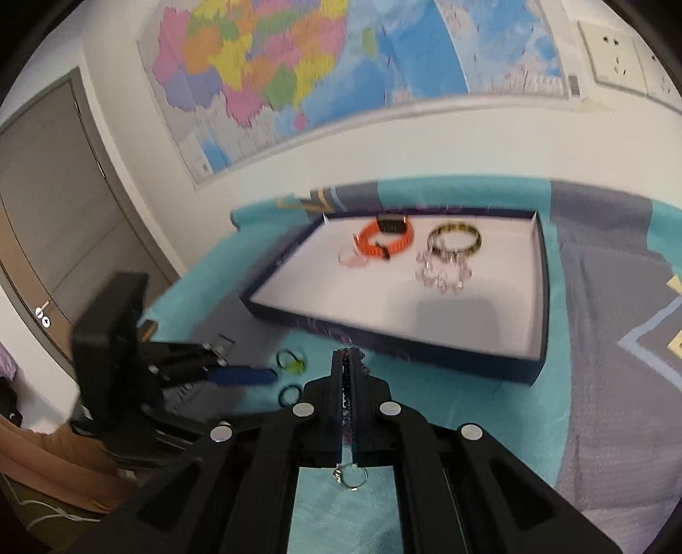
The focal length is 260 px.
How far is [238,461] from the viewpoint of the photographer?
6.0 centimetres

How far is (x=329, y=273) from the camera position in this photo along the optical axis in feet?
1.008

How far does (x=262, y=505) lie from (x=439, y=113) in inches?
15.11

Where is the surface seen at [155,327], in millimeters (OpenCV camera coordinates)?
(-337, 61, 380)

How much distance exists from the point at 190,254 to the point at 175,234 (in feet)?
0.435

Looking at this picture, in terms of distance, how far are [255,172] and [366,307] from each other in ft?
1.459

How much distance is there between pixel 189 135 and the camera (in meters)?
0.526

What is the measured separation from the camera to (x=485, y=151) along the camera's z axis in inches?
10.39

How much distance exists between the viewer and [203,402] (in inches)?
8.77

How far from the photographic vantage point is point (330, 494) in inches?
5.12

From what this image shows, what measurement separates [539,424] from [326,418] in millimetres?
137

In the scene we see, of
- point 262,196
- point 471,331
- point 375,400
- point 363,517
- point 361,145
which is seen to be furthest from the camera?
point 262,196

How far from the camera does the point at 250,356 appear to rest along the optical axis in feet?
0.825

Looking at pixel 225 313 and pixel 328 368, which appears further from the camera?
pixel 225 313

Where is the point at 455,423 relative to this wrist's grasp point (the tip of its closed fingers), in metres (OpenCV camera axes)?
(0.069, 0.045, 0.010)

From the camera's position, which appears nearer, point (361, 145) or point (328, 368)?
point (328, 368)

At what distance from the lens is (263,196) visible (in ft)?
1.813

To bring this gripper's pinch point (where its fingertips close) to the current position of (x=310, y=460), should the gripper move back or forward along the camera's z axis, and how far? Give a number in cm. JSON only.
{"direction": "back", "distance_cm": 6.3}

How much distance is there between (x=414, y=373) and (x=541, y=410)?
97mm

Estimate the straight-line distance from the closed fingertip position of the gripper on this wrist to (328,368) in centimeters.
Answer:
8.6

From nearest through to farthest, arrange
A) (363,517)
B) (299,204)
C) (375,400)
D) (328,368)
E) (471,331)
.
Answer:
1. (375,400)
2. (363,517)
3. (471,331)
4. (328,368)
5. (299,204)

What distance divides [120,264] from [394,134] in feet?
4.682

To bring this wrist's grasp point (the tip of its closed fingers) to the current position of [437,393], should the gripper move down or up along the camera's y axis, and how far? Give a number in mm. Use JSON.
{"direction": "down", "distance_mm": 31}

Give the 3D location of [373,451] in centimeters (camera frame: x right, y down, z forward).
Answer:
(0.9, 4.5, 6.4)

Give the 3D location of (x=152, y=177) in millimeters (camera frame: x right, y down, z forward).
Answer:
(-810, -497, 809)

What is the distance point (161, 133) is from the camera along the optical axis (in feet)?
1.878

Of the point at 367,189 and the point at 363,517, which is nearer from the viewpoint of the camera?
the point at 363,517
